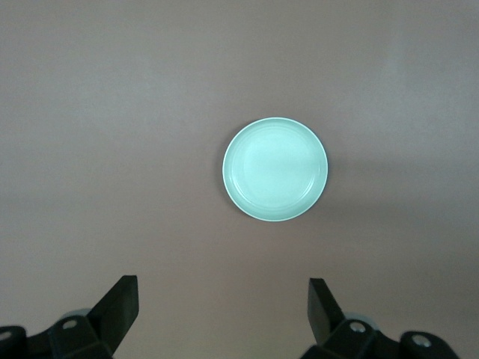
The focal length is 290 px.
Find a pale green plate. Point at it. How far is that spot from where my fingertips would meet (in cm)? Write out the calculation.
Where the fingertips would meet: at (223, 292), depth: about 16.4 cm
Pale green plate: at (274, 169), depth: about 56.5 cm
Forward = object depth - fingertip depth = 56.5 - 16.4 = 40.1 cm
Right of the fingertips: about 7.3 cm
Down from the fingertips: about -8.8 cm
Total distance = sqrt(forward^2 + right^2 + down^2) = sqrt(40.1^2 + 7.3^2 + (-8.8)^2) = 41.7 cm
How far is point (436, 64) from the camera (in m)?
0.545
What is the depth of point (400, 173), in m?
0.581
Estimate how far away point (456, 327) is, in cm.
64.1
